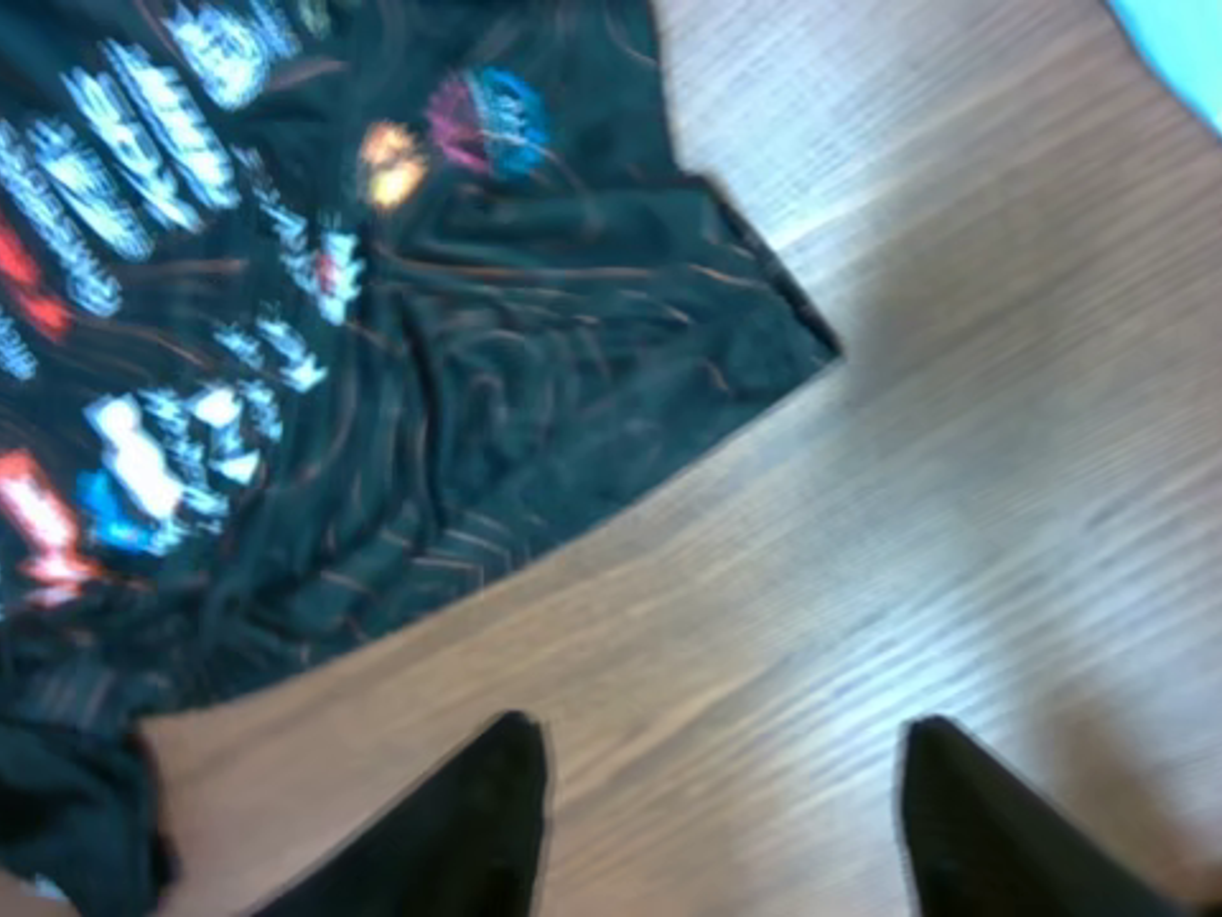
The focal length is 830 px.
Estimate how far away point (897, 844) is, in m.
0.397
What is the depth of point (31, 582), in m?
0.418
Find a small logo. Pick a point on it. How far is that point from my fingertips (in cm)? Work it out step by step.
Where the fingertips would meet: pixel (719, 759), depth ≈ 9.5 cm
Small logo: pixel (487, 115), depth ≈ 31.9 cm
Forward = object depth − fingertip depth = 31.9 − 9.5 = 22.4 cm
Right of the fingertips ≈ -9.0 cm
Down from the fingertips ≈ -16.7 cm
Distance = √(forward² + right² + down²) = √(22.4² + (-9.0)² + (-16.7)²) = 29.4 cm
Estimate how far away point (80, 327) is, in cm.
37.2
